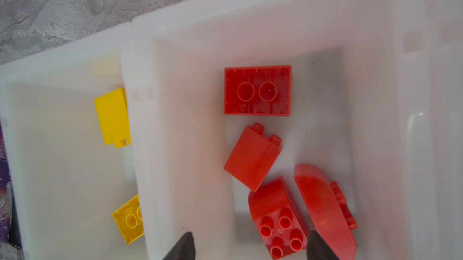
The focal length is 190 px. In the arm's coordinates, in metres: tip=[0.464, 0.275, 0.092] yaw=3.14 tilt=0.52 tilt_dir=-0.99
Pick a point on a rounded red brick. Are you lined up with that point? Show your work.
Rounded red brick: at (279, 224)
Spot straight below the gripper: (268, 201)
Error right in the picture ≈ 0.009 m
Error up in the picture ≈ -0.012 m
Picture right, in the arm's axes = (cos(yaw), sin(yaw)) = (cos(3.14), sin(3.14)) = (-1.000, 0.002)
Picture up, in the arm's axes = (-sin(yaw), cos(yaw)) = (-0.002, -1.000)
Move = error right × picture right + error up × picture up = 0.009 × (-1.000, 0.002) + (-0.012) × (-0.002, -1.000) = (-0.009, 0.012) m
Target = tip + move = (0.464, 0.275) + (-0.009, 0.012) = (0.455, 0.287) m
Length of the move = √((-0.009)² + 0.012²) = 0.015 m
Lined up (within 0.02 m)? 0.015 < 0.02, so yes
